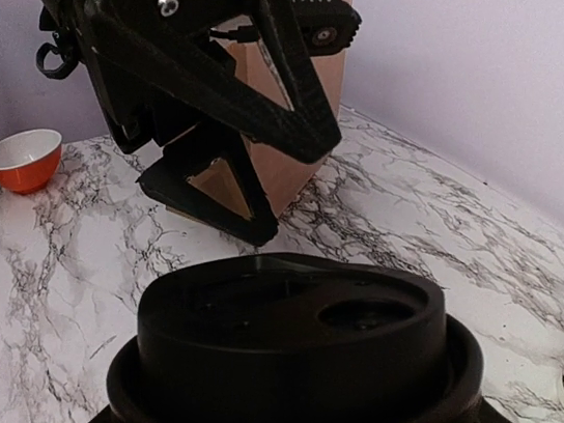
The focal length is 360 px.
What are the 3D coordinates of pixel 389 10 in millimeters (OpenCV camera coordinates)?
(220, -413, 635)

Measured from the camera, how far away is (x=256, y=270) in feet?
0.347

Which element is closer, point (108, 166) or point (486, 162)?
point (108, 166)

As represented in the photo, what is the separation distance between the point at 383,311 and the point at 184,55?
0.083 m

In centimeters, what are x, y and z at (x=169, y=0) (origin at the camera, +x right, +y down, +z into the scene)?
(-3.4, -6.2, 9.0)

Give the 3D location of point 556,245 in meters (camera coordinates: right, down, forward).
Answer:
(0.392, 0.051, 0.407)

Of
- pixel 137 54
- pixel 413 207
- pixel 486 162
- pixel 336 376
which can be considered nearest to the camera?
pixel 336 376

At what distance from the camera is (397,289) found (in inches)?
3.22

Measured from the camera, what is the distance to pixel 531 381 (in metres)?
0.237

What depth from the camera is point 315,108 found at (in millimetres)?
103

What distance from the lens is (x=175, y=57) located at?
0.088 meters

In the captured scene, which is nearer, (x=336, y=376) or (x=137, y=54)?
(x=336, y=376)

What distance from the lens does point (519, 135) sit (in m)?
0.490

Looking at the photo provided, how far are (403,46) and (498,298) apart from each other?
52.8 cm

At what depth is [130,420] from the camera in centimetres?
6.4

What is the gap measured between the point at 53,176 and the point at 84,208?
10.9cm

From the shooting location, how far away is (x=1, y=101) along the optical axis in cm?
44.0

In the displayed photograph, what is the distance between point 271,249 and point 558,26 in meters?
0.530

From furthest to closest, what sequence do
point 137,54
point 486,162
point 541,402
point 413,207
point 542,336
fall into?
point 486,162 → point 413,207 → point 542,336 → point 541,402 → point 137,54

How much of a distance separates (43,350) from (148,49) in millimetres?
261

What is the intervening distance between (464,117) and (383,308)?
0.612 m

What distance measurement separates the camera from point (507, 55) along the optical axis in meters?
0.465

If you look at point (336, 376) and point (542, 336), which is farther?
point (542, 336)
